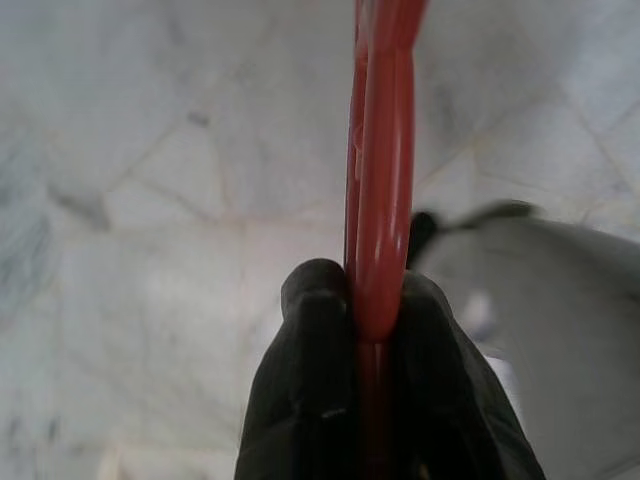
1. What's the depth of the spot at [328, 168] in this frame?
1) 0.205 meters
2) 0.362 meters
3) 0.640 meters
3)
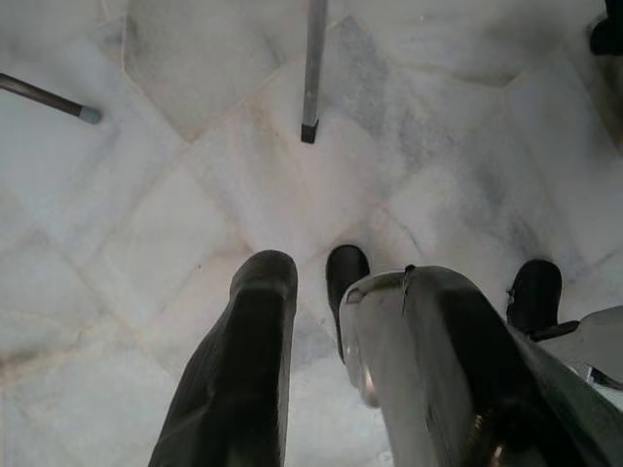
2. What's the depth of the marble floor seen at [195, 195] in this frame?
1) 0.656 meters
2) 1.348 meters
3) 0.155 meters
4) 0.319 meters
1)
